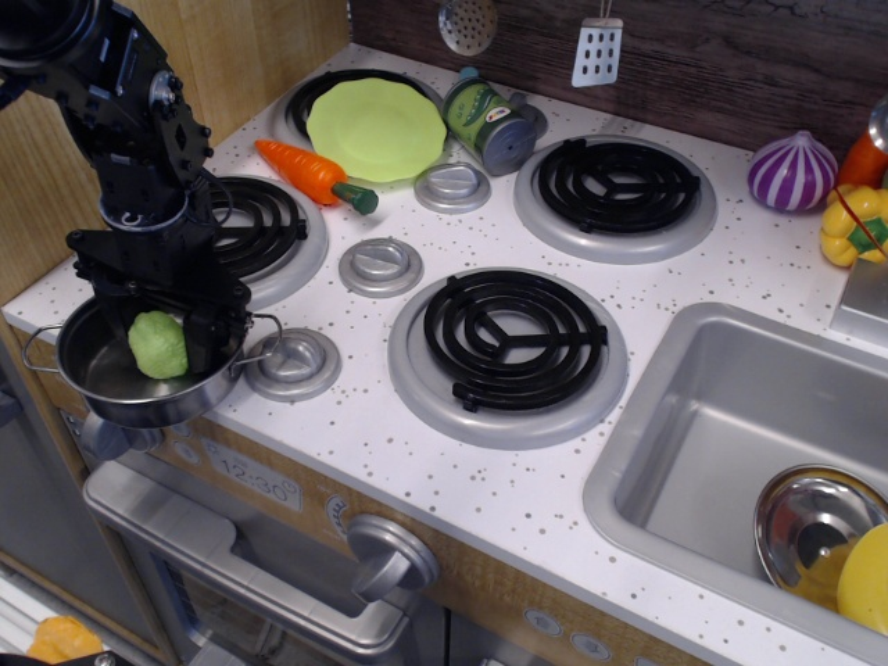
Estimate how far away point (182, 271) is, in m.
0.427
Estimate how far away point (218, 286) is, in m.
0.426
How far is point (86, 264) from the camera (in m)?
0.447
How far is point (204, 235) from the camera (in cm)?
43.7
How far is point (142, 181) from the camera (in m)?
0.372
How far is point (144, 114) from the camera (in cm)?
33.8
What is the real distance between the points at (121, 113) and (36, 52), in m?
0.057
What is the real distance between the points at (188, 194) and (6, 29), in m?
0.146
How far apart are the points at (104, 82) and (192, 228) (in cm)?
11.5
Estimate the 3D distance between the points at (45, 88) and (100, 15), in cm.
5.4
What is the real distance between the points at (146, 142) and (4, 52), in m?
0.107
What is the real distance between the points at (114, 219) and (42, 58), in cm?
11.9
